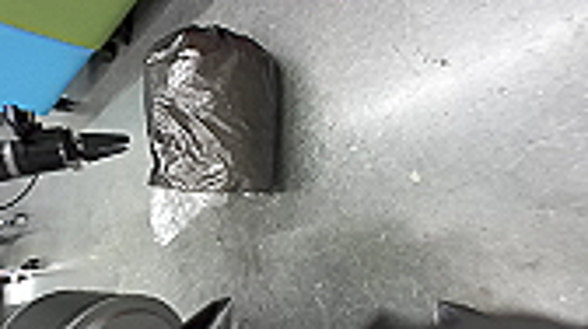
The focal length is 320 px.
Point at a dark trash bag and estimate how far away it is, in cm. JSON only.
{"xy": [211, 113], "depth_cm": 52.2}
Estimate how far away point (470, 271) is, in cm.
43.9
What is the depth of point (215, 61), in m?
0.533
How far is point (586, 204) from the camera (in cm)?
37.0
